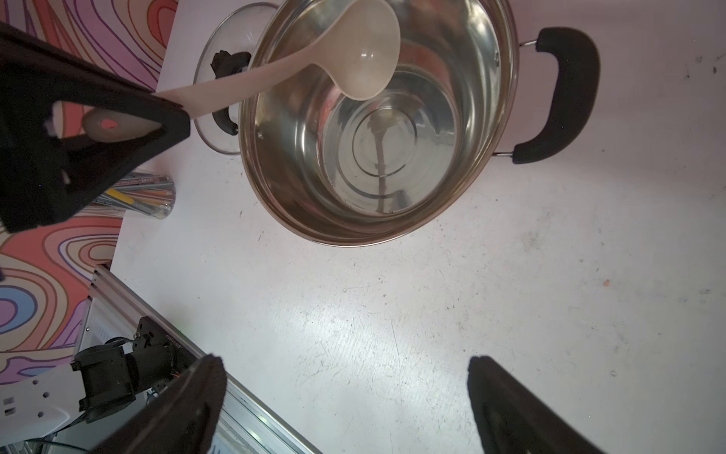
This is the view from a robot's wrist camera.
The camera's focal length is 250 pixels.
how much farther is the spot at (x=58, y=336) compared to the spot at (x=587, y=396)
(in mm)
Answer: The additional distance from the camera to the spot at (x=58, y=336), beyond the spot at (x=587, y=396), is 314 mm.
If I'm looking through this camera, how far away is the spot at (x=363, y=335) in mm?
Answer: Judging by eye, the spot at (x=363, y=335) is 336 mm from the camera.
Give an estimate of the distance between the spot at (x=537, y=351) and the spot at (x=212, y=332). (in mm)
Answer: The distance from the spot at (x=537, y=351) to the spot at (x=212, y=332) is 471 mm.
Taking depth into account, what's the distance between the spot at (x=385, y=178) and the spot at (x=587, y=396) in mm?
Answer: Between the spot at (x=385, y=178) and the spot at (x=587, y=396), the distance is 296 mm.
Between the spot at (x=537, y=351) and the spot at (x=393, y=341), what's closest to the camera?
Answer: Between the spot at (x=537, y=351) and the spot at (x=393, y=341), the lens is nearest to the spot at (x=537, y=351).
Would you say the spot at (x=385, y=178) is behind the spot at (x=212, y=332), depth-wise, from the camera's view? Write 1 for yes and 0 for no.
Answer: 0
